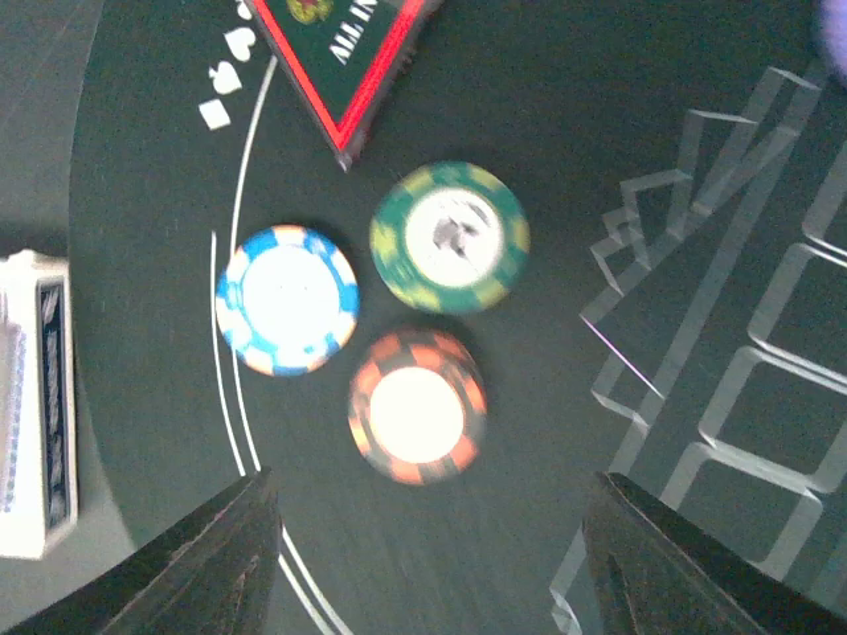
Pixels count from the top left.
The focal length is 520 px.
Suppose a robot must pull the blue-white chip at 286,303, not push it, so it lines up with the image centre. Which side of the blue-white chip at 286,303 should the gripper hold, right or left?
right
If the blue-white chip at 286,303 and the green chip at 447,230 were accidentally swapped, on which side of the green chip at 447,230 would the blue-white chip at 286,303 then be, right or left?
right
